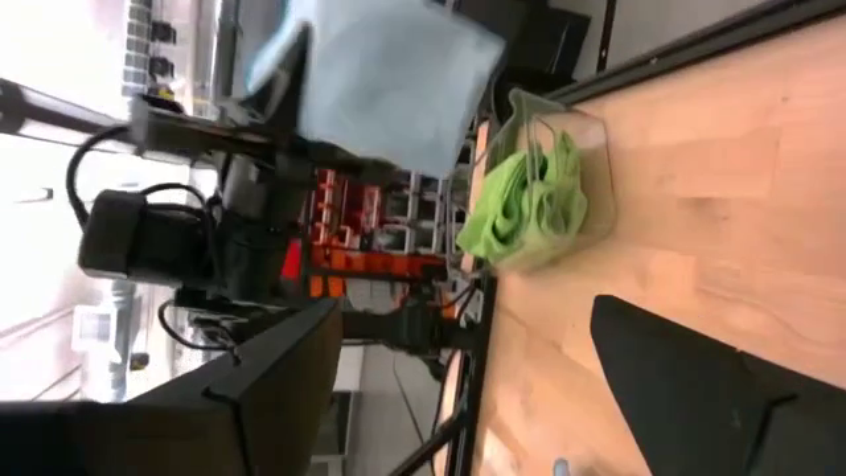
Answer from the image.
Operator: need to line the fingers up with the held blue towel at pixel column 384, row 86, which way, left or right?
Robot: Left
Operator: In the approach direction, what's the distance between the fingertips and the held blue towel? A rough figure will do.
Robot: 20 cm
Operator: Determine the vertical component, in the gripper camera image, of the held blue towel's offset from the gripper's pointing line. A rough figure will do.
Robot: Up by 5 cm
